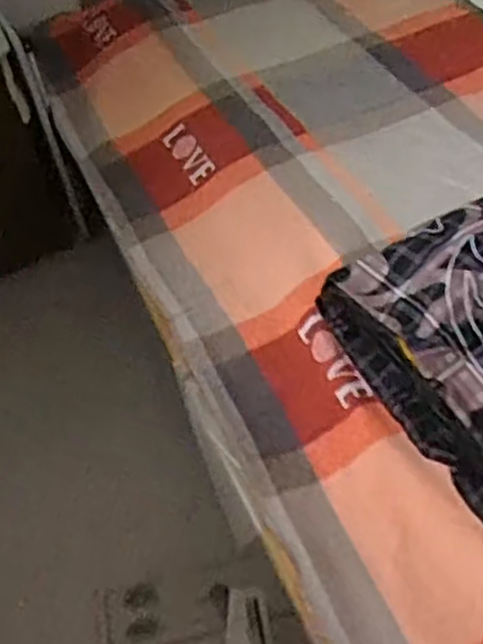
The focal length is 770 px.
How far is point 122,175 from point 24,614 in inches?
30.64

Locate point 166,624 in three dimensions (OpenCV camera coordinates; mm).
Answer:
(-127, 507, 1360)

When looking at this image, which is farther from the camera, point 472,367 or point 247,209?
point 247,209

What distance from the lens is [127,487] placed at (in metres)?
1.414

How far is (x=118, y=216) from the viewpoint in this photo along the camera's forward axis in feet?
4.649

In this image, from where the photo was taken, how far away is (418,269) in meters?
1.002

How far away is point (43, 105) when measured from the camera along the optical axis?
1.621 meters

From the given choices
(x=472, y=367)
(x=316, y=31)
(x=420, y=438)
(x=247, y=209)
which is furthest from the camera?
(x=316, y=31)

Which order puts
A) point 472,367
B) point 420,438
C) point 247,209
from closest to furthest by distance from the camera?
point 472,367, point 420,438, point 247,209

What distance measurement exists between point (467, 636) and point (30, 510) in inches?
30.47

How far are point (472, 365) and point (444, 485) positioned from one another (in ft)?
0.547

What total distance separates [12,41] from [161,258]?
57.2 centimetres

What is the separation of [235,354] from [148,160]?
0.478 m

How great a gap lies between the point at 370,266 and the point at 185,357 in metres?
0.341

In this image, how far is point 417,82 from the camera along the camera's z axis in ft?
4.983

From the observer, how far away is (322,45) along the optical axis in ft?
5.060

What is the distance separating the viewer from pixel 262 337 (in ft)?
3.988

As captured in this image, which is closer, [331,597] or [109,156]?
[331,597]

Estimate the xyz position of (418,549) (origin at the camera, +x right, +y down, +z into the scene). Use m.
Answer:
(0.215, 0.273, 0.965)

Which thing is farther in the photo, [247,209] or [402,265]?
[247,209]

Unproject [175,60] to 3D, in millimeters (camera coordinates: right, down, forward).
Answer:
(-141, -556, 1582)

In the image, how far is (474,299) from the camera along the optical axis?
3.029 ft

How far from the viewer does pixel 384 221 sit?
50.25 inches
